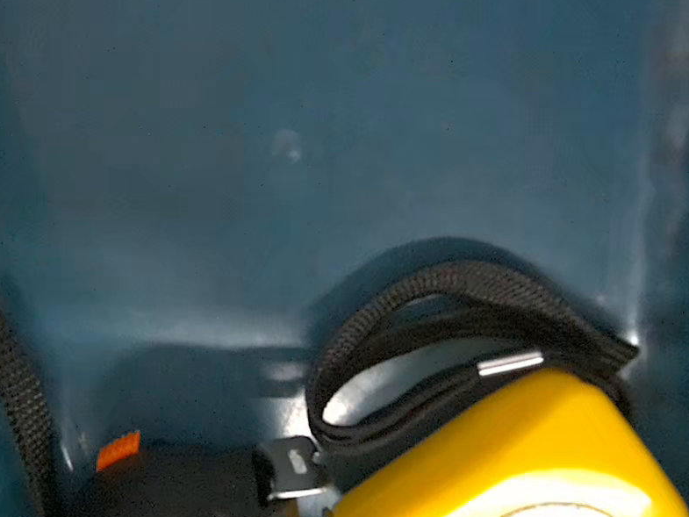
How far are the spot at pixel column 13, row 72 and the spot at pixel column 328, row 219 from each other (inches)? About 2.6 in apart.
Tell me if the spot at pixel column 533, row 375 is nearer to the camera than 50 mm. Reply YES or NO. NO.
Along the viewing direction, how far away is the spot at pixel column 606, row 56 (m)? Roughly 0.125 m.
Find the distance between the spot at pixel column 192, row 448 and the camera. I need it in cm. I'd say 12.4 cm.
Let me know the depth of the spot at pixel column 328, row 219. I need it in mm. 122 mm or so.
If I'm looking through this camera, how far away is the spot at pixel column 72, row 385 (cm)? 12.1 cm, roughly.
